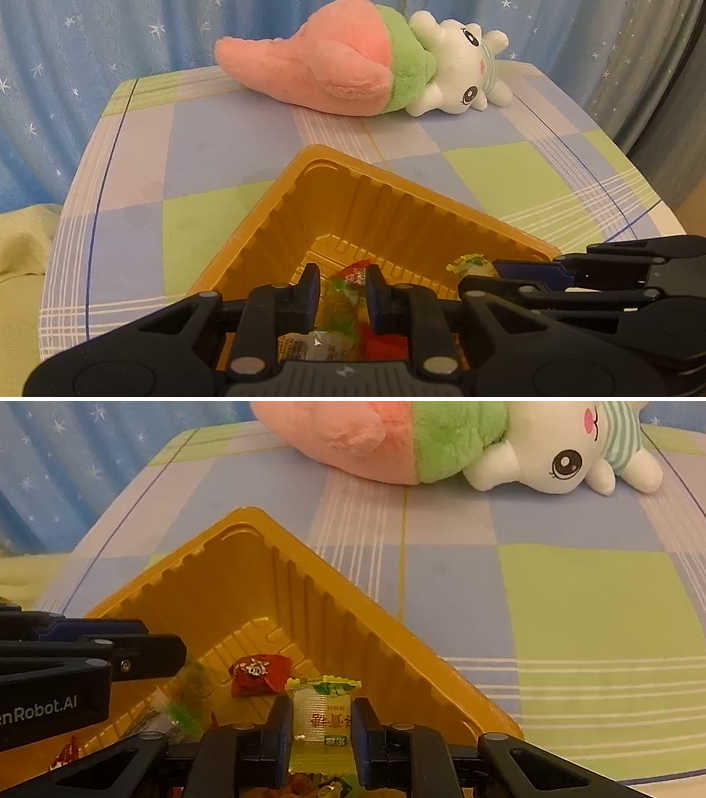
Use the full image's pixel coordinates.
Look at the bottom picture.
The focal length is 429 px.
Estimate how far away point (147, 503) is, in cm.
43.6
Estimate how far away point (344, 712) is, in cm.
14.2
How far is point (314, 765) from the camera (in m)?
0.134
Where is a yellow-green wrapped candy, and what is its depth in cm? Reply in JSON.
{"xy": [322, 718], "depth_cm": 14.0}
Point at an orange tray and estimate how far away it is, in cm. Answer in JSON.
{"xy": [334, 604], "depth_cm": 20.3}
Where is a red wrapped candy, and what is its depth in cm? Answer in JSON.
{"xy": [260, 671], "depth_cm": 23.9}
